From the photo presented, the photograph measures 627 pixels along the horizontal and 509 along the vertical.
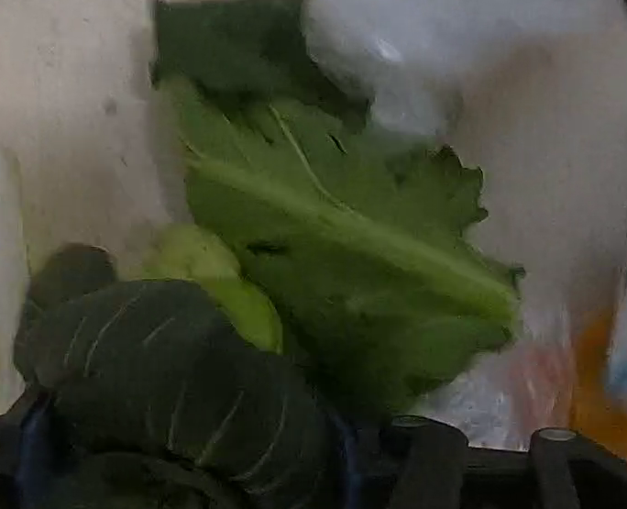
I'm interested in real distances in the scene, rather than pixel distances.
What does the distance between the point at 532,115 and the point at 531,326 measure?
2.77 inches

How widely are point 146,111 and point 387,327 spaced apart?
11.3 cm

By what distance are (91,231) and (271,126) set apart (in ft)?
0.219

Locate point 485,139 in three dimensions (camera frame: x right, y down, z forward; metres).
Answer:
(0.054, -0.035, 0.206)

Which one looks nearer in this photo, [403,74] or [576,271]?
[403,74]

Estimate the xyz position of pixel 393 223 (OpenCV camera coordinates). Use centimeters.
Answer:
(1.8, -0.7, 15.2)

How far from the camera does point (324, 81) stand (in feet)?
0.570

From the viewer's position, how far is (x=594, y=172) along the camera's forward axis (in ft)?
0.664

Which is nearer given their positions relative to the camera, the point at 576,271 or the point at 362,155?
the point at 362,155

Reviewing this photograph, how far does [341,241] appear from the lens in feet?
0.487

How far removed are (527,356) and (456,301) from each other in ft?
0.162

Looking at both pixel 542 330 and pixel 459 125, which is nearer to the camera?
pixel 542 330

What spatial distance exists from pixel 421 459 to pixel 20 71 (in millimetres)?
195

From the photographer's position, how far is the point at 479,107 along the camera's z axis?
8.30 inches

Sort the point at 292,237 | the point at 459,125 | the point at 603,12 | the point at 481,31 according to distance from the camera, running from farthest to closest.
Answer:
the point at 603,12, the point at 459,125, the point at 481,31, the point at 292,237

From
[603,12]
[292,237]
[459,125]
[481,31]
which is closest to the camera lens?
[292,237]

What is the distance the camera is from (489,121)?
0.685ft

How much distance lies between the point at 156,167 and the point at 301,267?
0.241 feet

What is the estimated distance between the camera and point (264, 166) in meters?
0.157

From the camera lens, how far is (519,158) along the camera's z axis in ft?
0.669

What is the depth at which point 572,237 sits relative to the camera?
194mm

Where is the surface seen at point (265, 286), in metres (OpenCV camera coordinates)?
(-0.011, 0.007, 0.154)

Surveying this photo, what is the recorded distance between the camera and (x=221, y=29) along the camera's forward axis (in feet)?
0.595
